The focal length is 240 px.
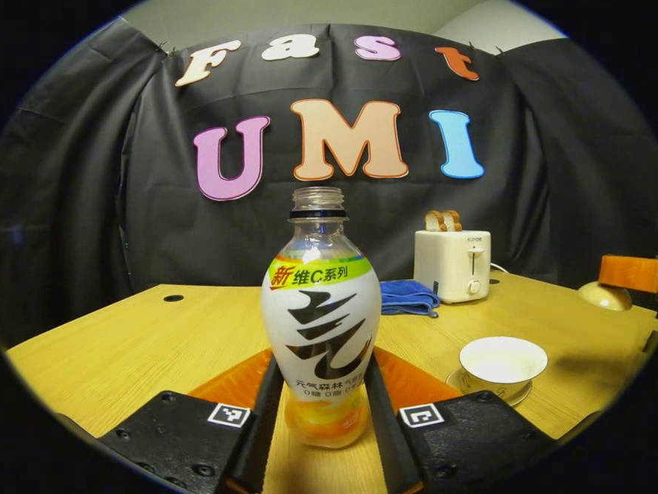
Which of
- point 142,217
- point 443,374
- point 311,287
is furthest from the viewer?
point 142,217

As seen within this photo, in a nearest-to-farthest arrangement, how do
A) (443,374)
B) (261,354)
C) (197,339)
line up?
(261,354)
(443,374)
(197,339)

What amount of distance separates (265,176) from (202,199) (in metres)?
0.22

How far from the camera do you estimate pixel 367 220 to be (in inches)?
26.84

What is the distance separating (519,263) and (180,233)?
3.906 ft

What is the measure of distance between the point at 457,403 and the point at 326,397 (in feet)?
0.22

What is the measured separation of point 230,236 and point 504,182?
94.2 centimetres

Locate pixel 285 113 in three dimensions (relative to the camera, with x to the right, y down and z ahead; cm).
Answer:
(-13.9, -48.5, 64.2)

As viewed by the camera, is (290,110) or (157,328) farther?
(290,110)

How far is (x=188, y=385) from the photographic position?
0.18 metres

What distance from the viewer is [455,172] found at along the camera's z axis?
2.193 ft

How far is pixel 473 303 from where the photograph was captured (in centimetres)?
41.0

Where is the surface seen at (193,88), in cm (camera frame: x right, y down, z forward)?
(-52.8, -70.4, 61.7)

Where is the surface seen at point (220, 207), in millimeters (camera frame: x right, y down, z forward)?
(-328, -135, 663)

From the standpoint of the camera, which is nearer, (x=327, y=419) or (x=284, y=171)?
(x=327, y=419)

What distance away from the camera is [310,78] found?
63.3cm

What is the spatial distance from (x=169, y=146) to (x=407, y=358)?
0.92 meters

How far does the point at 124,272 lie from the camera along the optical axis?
559mm

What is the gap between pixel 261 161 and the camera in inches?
25.80

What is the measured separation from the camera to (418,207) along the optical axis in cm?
68.6

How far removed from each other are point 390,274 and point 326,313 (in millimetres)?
624

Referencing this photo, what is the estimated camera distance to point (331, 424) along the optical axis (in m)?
0.11

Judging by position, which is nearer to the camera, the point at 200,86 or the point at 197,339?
the point at 197,339
